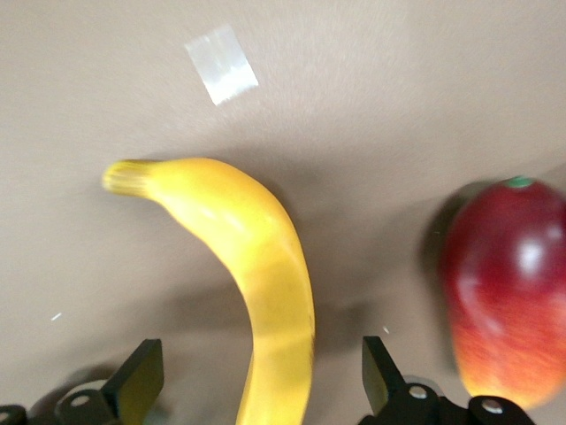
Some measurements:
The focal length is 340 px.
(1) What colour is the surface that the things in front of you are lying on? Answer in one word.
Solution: Beige
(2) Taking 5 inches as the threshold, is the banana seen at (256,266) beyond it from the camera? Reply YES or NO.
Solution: YES
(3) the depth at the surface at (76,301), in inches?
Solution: 7.4 inches
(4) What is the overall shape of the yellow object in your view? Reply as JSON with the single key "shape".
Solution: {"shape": "curved"}
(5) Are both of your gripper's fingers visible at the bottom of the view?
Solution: Yes, both are visible.
